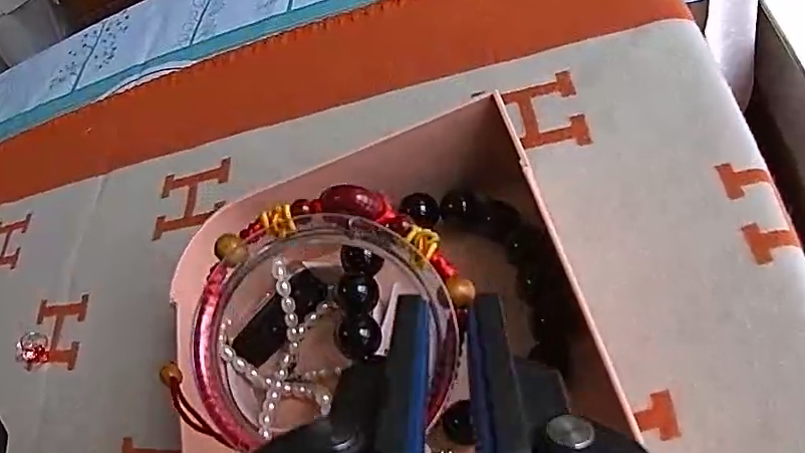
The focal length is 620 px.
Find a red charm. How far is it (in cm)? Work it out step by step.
Pixel: (355, 201)
Opposite edges: (321, 194), (389, 207)
Size in the image = √((389 - 321)² + (207 - 194)²) = 69 px
Real size ≈ 1.6 cm
Distance from the camera = focal length × real size / size in the image = 620 × 1.6 / 69 = 14.4 cm
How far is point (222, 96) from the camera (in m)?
0.348
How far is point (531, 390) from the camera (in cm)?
9.1
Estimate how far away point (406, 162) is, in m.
0.221
